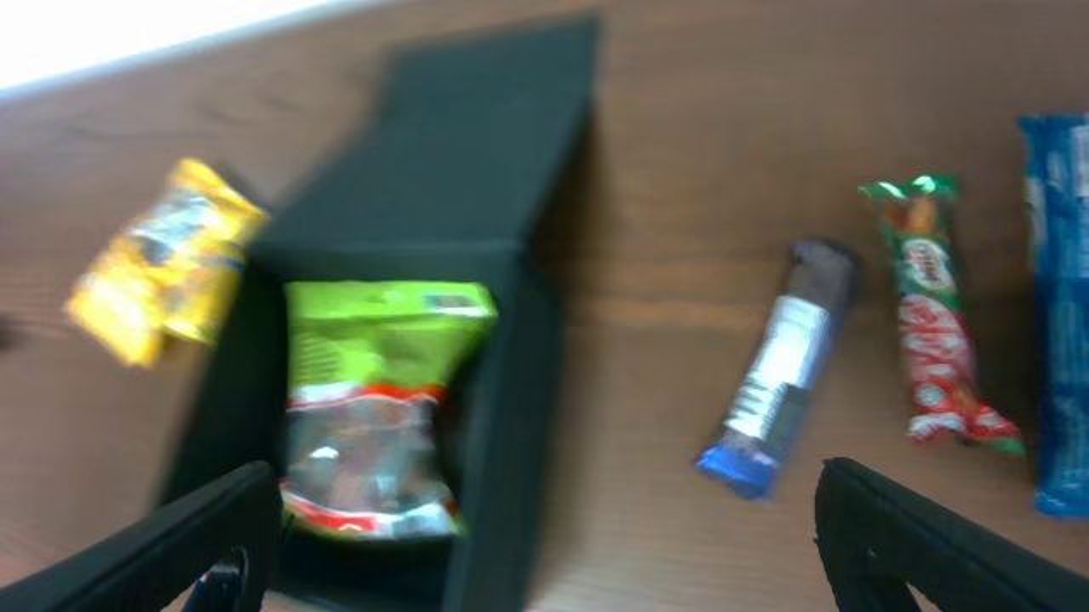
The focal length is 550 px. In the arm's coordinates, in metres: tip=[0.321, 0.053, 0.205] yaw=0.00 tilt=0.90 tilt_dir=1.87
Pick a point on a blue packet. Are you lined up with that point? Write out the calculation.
Blue packet: at (1057, 133)
Where the gripper would land if lowered straight down: (686, 534)
Error right in the picture ≈ 0.188 m
Error up in the picture ≈ 0.169 m
Picture right, in the arm's axes = (cos(yaw), sin(yaw)) = (cos(0.00), sin(0.00)) = (1.000, 0.000)
Picture up, in the arm's axes = (-sin(yaw), cos(yaw)) = (0.000, 1.000)
Move = error right × picture right + error up × picture up = 0.188 × (1.000, 0.000) + 0.169 × (0.000, 1.000) = (0.188, 0.169) m
New position = tip + move = (0.321, 0.053) + (0.188, 0.169) = (0.509, 0.222) m
Length of the move = √(0.188² + 0.169²) = 0.253 m
Lined up (within 0.02 m)? 0.253 ≥ 0.02, so no
